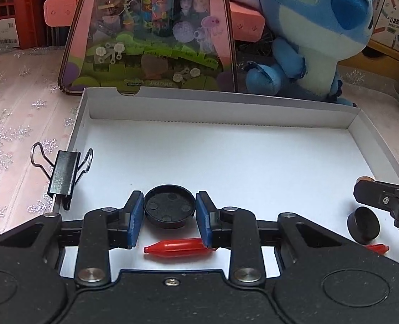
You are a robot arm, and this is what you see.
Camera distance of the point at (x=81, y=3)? 0.179 metres.
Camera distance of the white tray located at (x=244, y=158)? 0.231 metres.
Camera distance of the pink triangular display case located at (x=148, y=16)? 0.212 metres.
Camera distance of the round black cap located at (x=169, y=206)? 0.169 metres.
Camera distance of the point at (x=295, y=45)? 0.251 metres.
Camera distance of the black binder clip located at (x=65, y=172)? 0.146 metres.
